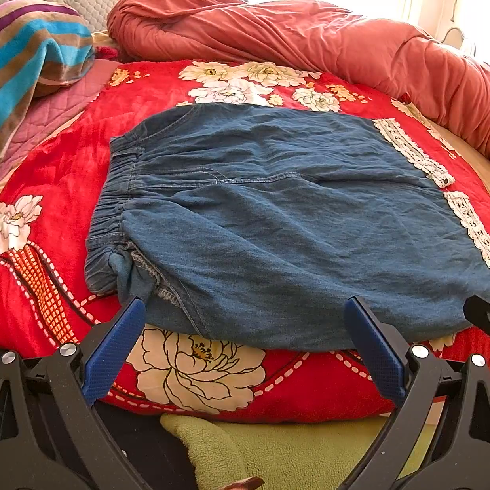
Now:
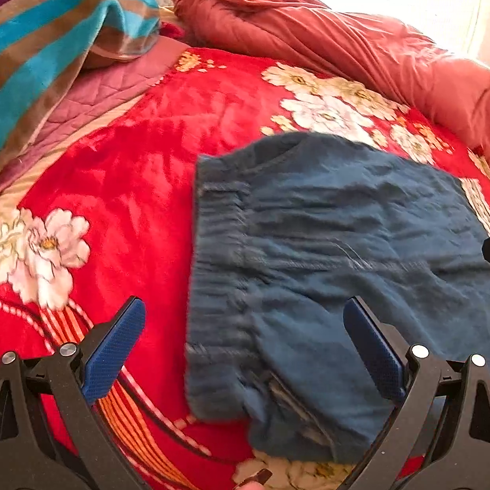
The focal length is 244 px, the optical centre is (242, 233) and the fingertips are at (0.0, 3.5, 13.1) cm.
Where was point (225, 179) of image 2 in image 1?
[126, 147]
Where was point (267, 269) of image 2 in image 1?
[143, 190]
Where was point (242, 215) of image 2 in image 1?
[133, 165]
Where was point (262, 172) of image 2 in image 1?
[154, 138]
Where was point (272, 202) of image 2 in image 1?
[155, 153]
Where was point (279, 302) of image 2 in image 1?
[146, 204]
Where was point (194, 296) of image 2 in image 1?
[96, 212]
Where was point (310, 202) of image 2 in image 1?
[185, 148]
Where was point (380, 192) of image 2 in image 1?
[255, 133]
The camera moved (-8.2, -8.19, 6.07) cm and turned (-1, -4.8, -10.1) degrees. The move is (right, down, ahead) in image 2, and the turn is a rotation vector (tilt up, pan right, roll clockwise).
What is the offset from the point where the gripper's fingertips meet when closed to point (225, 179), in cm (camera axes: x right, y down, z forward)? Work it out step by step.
Same point in image 1: (126, 147)
Lens distortion: too large to triangulate
Estimated depth ≈ 20.4 cm
Right of the camera ≈ -1.5 cm
Down from the camera ≈ -4.7 cm
From the fingertips = (right, down, depth) − fingertips = (-1.5, -4.7, 20.4) − (0.0, 3.5, 13.1) = (-1.5, -8.2, 7.3) cm
Would closing now pinch that exact spot? no
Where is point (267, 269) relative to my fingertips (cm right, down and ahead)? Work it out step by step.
Same point in image 1: (143, 190)
Lens distortion: small
With the camera's turn undone = (143, 190) rotated by (1, 4.8, 10.1) degrees = (175, 172)
Parallax in y = 172 − 269 = -97 px
Pixels from centre = 172 − 233 = -61 px
Depth = (focal length × move down − pixels from centre × move ahead) / parallax = (244 × (-8.19) − (-61) × 6.07) / (-97) = (-1998.36 − (-370.27)) / (-97) = -1628.09 / (-97) = 16.8 cm
Right of the camera = (x − centre x) × depth / focal length = (267 − 242) × 16.8 / 244 = 1.7 cm
Down from the camera = (y − centre y) × depth / focal length = (269 − 233) × 16.8 / 244 = 2.5 cm
From the fingertips = (right, down, depth) − fingertips = (1.7, 2.5, 16.8) − (0.0, 3.5, 13.1) = (1.7, -1.0, 3.7) cm
Would closing now pinch that exact spot? no
